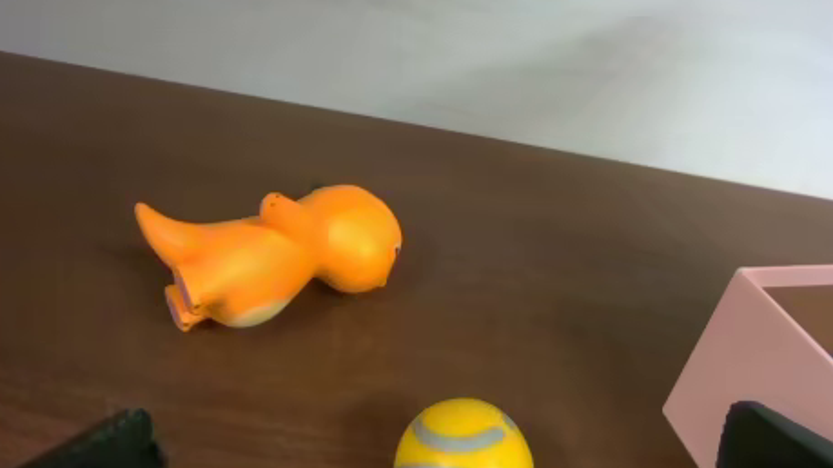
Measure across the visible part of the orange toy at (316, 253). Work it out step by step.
Real size ≈ 12.9 cm
Endpoints: (170, 267), (400, 246)
Apparent size = √((400 − 170)² + (267 − 246)²) = 231 px
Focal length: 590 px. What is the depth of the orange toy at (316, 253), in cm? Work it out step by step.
Depth = focal length × real size / apparent size = 590 × 12.9 / 231 = 32.9 cm
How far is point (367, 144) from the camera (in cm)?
56.7
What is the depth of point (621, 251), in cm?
47.6
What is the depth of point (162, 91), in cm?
60.0
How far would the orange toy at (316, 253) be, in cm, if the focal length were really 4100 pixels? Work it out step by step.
Depth = focal length × real size / apparent size = 4100 × 12.9 / 231 = 229.0 cm
